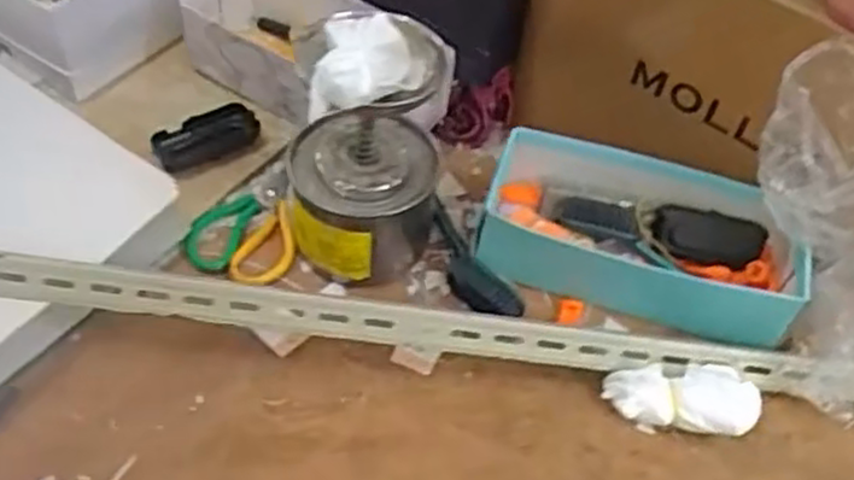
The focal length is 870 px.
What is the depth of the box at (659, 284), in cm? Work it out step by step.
Endpoints: (489, 190), (812, 284)
True size ~ 33.4 cm
Size in pixels = sqrt((812 - 489)**2 + (284 - 190)**2) = 336 px
Distance from the camera = focal length * true size / size in pixels = 870 * 33.4 / 336 = 86.5 cm
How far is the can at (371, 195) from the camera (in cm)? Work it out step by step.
Endpoints: (364, 107), (364, 283)
True size ~ 17.5 cm
Size in pixels = 283 - 107 = 176 px
Distance from the camera = focal length * true size / size in pixels = 870 * 17.5 / 176 = 86.5 cm
